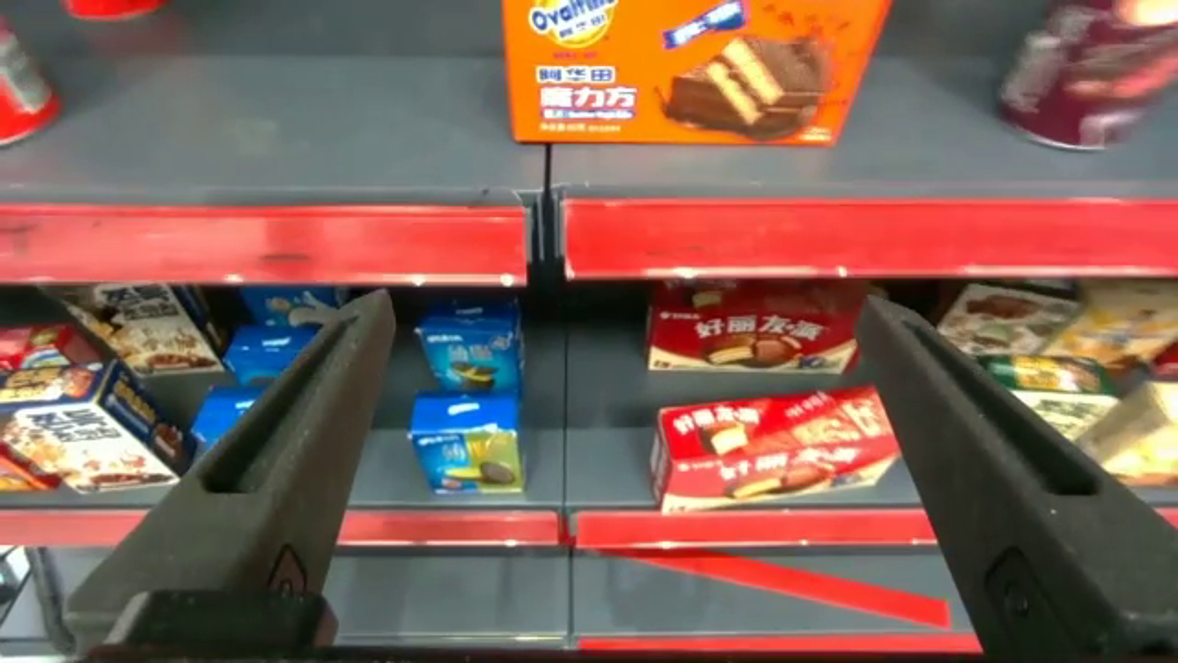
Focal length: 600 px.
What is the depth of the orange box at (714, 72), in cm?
29.2
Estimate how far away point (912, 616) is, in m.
0.908
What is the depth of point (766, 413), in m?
0.563
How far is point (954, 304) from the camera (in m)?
0.615
